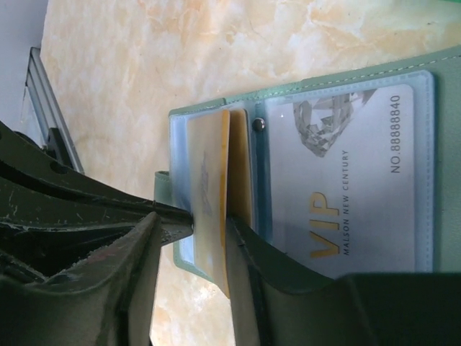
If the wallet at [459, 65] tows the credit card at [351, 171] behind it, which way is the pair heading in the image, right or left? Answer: right
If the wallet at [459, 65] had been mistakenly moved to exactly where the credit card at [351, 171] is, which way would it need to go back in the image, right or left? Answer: right
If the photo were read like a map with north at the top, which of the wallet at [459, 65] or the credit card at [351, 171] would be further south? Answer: the credit card
